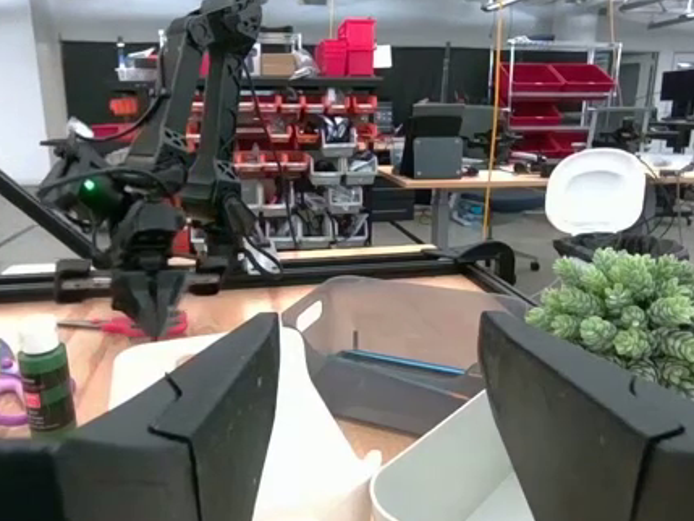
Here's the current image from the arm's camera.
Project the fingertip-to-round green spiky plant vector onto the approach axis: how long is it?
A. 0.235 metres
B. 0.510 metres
A.
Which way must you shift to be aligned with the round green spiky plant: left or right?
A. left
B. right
B.
